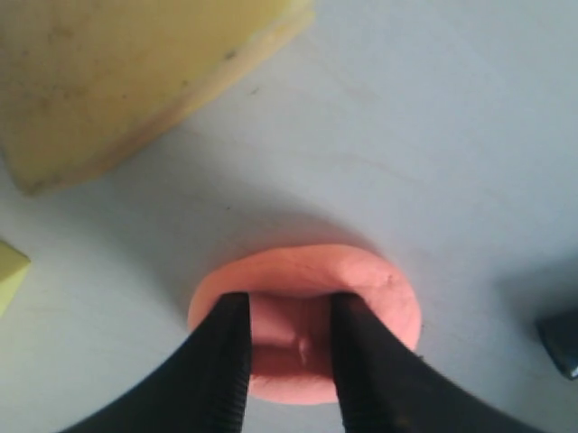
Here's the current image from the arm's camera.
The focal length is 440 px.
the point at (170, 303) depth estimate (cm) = 13.6
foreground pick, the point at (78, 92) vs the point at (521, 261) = point at (78, 92)
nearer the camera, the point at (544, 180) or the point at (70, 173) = point at (70, 173)
